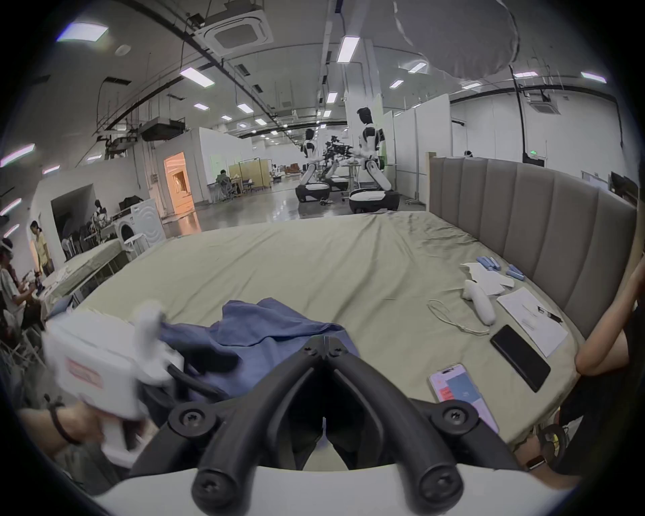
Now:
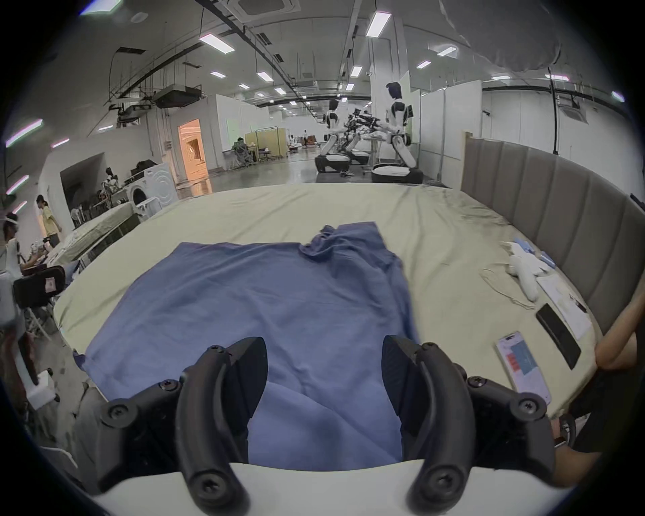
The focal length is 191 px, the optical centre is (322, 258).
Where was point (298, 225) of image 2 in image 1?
[262, 268]
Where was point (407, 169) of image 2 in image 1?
[383, 193]
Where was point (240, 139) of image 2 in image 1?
[223, 172]
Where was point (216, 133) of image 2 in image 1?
[200, 166]
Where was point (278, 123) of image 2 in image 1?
[261, 153]
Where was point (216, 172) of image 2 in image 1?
[202, 205]
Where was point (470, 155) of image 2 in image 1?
[434, 176]
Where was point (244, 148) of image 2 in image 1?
[227, 181]
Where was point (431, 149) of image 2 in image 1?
[407, 169]
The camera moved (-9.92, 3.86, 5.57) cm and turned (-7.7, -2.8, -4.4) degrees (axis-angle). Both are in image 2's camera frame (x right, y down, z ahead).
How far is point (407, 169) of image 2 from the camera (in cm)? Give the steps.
In image 1: (383, 193)
Lens distortion: too large to triangulate
Depth by eye: about 221.7 cm
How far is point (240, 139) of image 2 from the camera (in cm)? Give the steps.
In image 1: (223, 172)
Lens distortion: too large to triangulate
Depth by eye: about 555.3 cm
